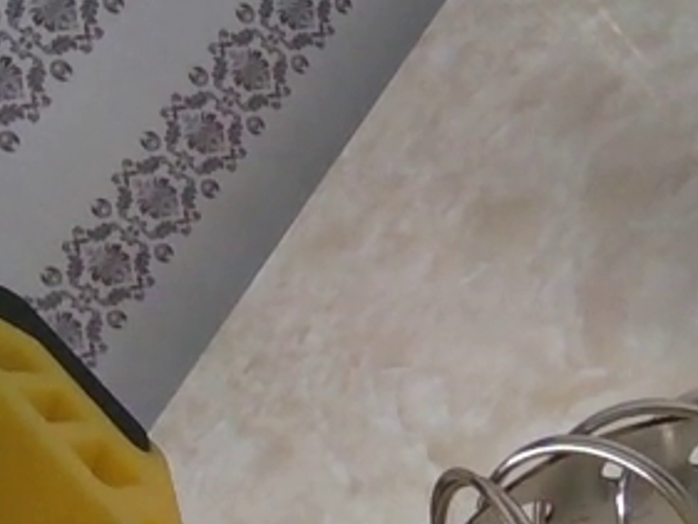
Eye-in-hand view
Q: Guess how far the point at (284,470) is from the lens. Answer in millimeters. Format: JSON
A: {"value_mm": 527}
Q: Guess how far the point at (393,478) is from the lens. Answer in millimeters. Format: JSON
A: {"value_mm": 456}
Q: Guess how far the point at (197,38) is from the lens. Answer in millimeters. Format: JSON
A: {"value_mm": 734}
